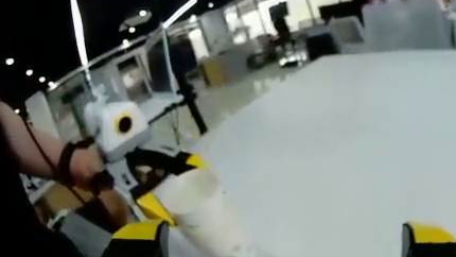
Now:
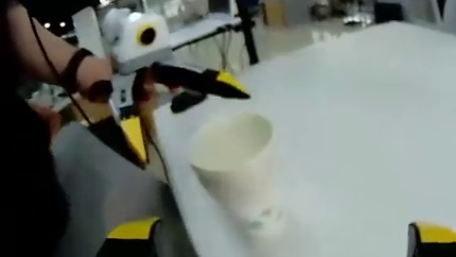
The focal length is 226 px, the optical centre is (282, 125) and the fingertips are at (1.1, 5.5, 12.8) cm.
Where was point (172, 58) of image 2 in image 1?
[148, 142]
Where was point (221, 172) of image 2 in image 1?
[193, 213]
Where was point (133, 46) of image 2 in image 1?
[113, 135]
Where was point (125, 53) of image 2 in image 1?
[109, 143]
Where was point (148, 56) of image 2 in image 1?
[129, 143]
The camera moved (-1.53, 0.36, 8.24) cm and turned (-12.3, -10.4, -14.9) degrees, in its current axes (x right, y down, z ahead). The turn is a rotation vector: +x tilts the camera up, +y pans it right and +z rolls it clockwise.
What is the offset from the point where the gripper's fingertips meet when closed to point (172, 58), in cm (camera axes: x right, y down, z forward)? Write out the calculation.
Same point in image 1: (148, 142)
Lens distortion: too large to triangulate
Depth ≈ 26.6 cm
Right of the camera ≈ -14.8 cm
Down from the camera ≈ -8.9 cm
Offset = (right, down, depth) − fingertips = (-14.8, -8.9, 26.6) − (1.1, 5.5, 12.8) = (-15.9, -14.4, 13.8) cm
Between the fingers? no
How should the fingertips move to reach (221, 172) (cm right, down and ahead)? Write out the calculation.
Same point in image 1: (193, 213)
Lens distortion: too large to triangulate
Depth ≈ 15.3 cm
Right of the camera ≈ -4.4 cm
Down from the camera ≈ 3.3 cm
Offset = (right, down, depth) − fingertips = (-4.4, 3.3, 15.3) − (1.1, 5.5, 12.8) = (-5.5, -2.2, 2.5) cm
Between the fingers? no
